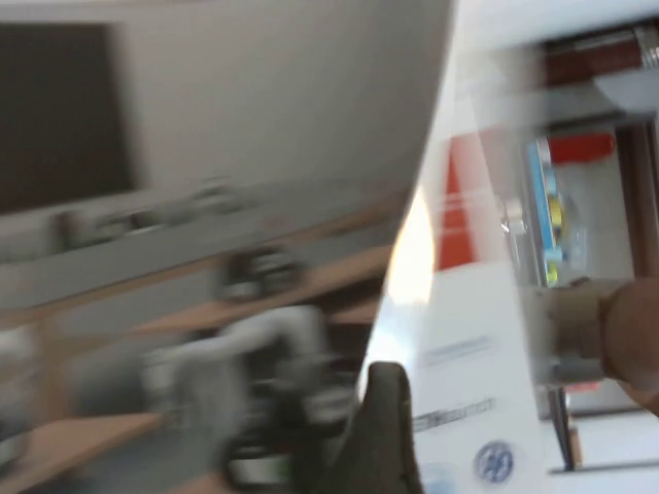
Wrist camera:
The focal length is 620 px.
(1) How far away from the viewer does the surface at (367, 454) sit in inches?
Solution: about 3.2 inches
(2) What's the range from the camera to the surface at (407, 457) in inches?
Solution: about 3.2 inches
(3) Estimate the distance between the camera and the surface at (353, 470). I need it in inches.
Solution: about 3.0 inches
